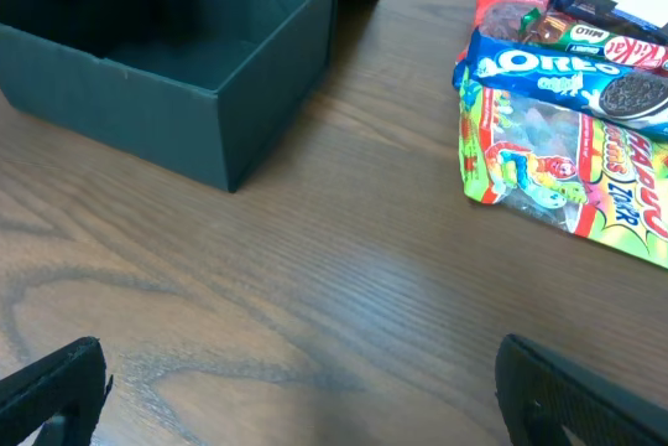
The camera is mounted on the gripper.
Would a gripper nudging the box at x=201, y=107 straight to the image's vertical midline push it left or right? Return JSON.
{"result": "right"}
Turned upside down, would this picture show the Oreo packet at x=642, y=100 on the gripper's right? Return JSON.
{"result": "no"}
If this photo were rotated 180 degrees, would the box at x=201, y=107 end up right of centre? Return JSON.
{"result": "yes"}
